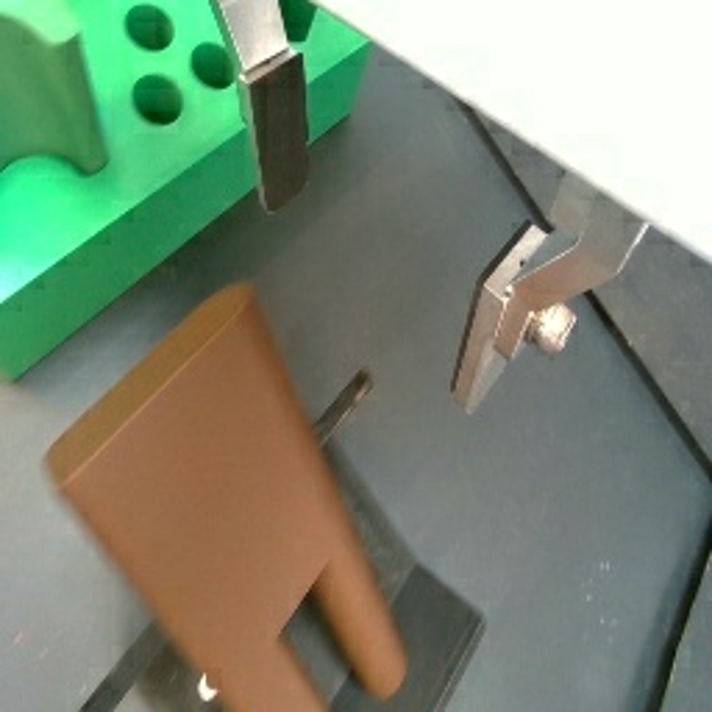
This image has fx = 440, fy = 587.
Prompt: What's the camera depth reading for point (432,538)? Tell me briefly.
Response: Roughly 241 mm.

Prompt: Distance of point (354,229) from the lens? Tell me briefly.
Response: 274 mm from the camera.

Prompt: Find the depth of point (685,446). Tell me briefly.
Response: I'd say 318 mm.

Prompt: Is point (82,565) further away from the camera than point (677,668)?
Response: nope

Prompt: point (407,109) vs point (98,62), which is further away
Tell me briefly.
Response: Looks like point (407,109).

